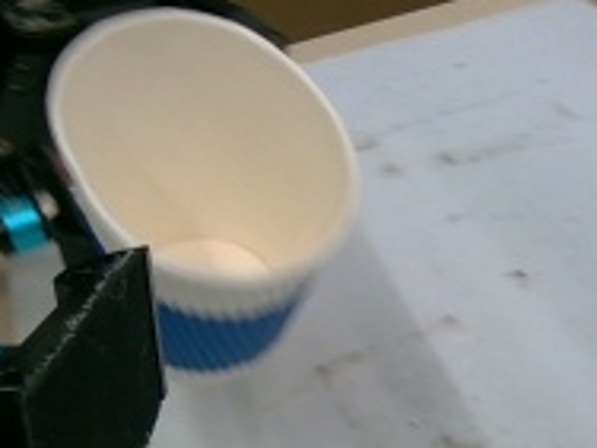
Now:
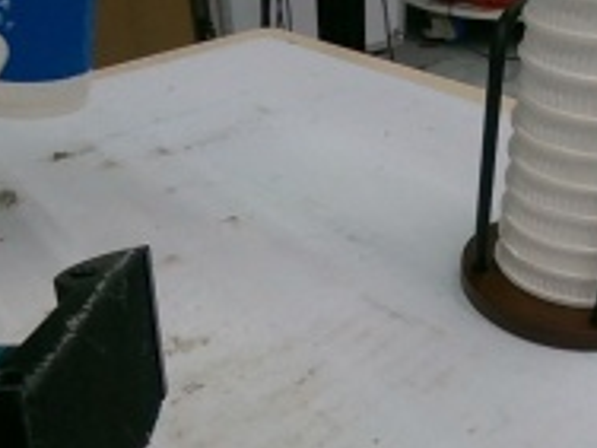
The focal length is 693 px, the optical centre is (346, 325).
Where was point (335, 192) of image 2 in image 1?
out of view
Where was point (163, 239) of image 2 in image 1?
[441, 290]
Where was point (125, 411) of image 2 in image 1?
on the gripper
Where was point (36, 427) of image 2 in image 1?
on the gripper
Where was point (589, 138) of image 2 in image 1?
out of view
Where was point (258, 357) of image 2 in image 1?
out of view
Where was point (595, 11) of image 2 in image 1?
out of view
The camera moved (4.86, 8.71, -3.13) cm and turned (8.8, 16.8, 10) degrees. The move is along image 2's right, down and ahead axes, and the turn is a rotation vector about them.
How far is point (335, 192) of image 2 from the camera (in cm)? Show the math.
Same point in image 1: out of view, so can't triangulate
Depth ≈ 43.4 cm
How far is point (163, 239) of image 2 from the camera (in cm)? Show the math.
Same point in image 1: (441, 290)
Lens distortion: small
Corrected for the turn = (441, 290) rotated by (-8.8, -16.8, -10) degrees = (239, 399)
Parallax in y = 399 - 239 = 160 px
Pixels from centre = 399 - 325 = 74 px
Depth = (focal length × move down - pixels from centre × move ahead) / parallax = (693 × 8.71 - 74 × (-3.13)) / 160 = (6036.03 - (-231.62)) / 160 = 6267.65 / 160 = 39.2 cm
